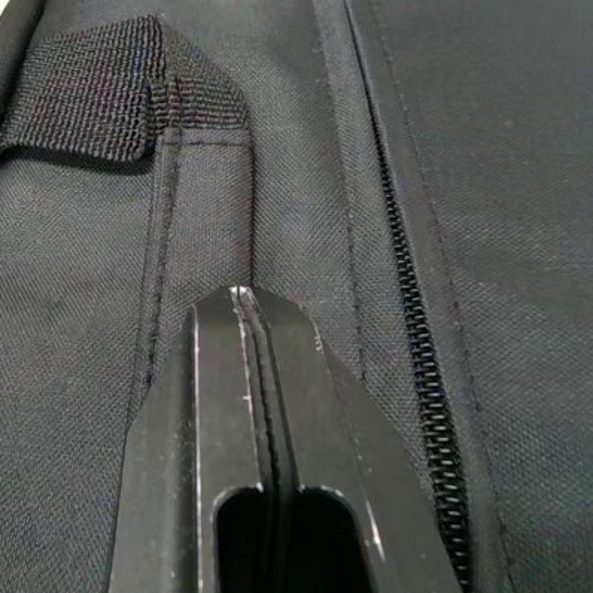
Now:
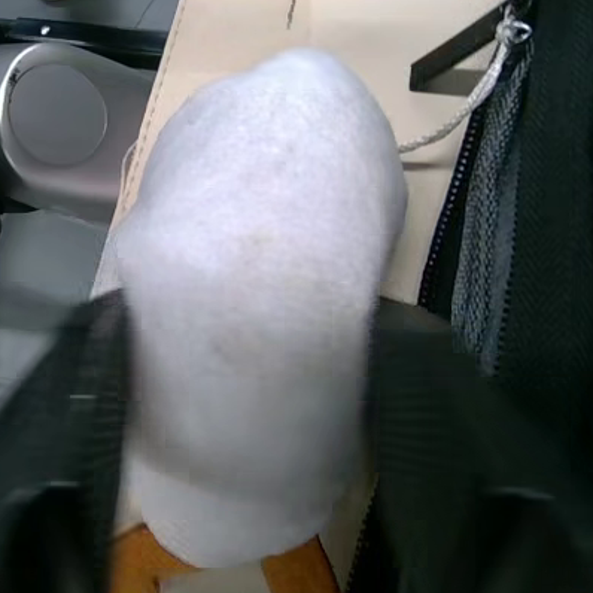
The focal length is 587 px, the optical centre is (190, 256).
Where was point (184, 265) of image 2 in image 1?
out of view
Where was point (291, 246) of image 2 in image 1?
out of view
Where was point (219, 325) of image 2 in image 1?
out of view
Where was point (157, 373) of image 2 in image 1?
out of view
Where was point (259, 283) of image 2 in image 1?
out of view
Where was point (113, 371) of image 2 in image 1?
on the gripper
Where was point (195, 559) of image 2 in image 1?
out of view
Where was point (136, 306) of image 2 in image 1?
out of view
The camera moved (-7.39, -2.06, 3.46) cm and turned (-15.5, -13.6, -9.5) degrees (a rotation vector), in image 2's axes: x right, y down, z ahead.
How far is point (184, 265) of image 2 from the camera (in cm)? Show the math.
Match in image 1: out of view, so can't triangulate
Estimated depth ≈ 8.1 cm
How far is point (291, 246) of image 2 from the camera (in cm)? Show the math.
Match in image 1: out of view, so can't triangulate
Estimated depth ≈ 8.1 cm
